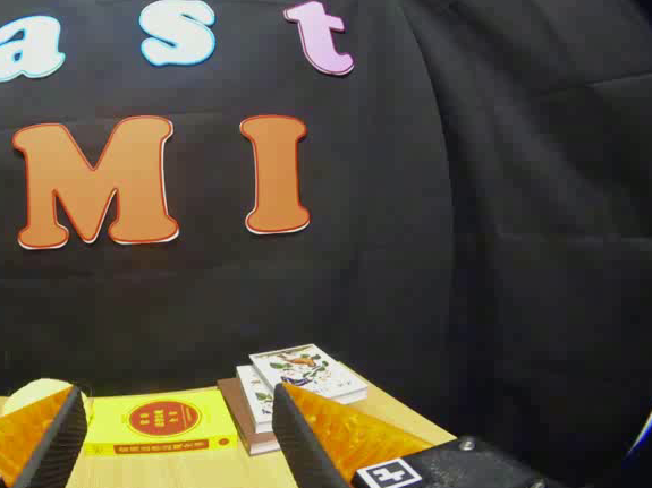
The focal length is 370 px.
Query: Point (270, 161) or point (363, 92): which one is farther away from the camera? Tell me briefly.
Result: Of the two, point (270, 161) and point (363, 92), the farther is point (363, 92).
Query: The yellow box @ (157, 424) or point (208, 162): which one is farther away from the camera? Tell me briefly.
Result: Of the two, the yellow box @ (157, 424) and point (208, 162), the farther is point (208, 162).
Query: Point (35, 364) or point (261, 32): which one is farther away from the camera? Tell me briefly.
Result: Of the two, point (35, 364) and point (261, 32), the farther is point (261, 32).
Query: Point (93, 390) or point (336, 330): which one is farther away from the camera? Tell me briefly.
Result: Of the two, point (93, 390) and point (336, 330), the farther is point (336, 330).
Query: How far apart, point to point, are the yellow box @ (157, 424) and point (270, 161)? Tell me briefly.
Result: Taking depth into account, the yellow box @ (157, 424) and point (270, 161) are 66.0 cm apart.
